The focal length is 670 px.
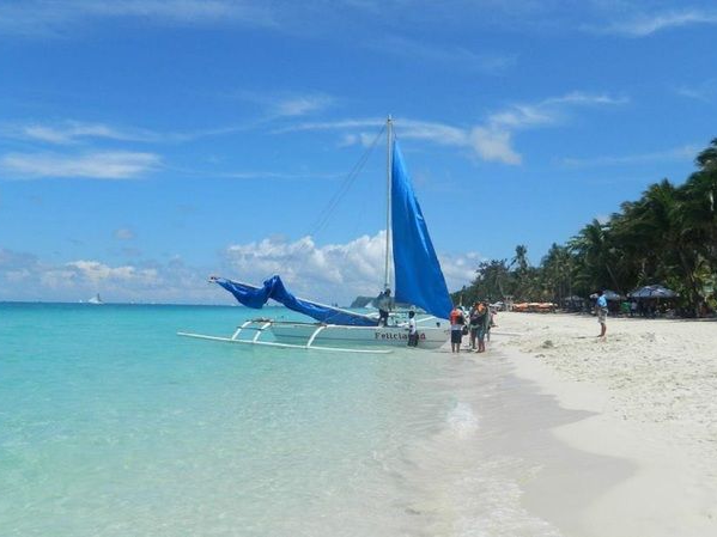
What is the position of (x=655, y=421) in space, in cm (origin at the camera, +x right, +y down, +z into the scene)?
(362, 187, 817)

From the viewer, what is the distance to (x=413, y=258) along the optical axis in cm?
2215

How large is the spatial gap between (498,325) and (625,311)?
1631 centimetres

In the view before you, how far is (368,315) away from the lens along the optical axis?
2537 centimetres

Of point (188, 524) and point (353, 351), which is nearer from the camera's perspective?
point (188, 524)

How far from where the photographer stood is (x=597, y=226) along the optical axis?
63.6 m

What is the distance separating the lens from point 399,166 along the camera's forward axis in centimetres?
2305

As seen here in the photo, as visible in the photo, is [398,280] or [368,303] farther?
[368,303]

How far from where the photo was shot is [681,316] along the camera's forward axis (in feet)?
141

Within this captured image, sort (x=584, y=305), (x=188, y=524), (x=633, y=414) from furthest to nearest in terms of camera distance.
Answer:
(x=584, y=305)
(x=633, y=414)
(x=188, y=524)

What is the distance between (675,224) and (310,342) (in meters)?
27.5

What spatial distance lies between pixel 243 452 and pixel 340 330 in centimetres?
1580

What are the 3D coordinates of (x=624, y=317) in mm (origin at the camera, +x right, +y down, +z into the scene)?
(19039, 3518, 48029)

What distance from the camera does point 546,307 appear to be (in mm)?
79519

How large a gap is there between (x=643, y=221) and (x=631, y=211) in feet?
19.4

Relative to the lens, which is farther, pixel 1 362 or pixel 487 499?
pixel 1 362

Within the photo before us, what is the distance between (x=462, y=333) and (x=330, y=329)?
4671mm

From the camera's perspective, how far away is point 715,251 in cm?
4285

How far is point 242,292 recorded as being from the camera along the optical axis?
24293 mm

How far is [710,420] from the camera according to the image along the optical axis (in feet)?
25.4

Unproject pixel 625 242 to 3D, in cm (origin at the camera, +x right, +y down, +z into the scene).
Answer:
(1910, -188, 4797)

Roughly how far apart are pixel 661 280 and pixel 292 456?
5310 centimetres

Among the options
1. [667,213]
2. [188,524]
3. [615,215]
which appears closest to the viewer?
[188,524]
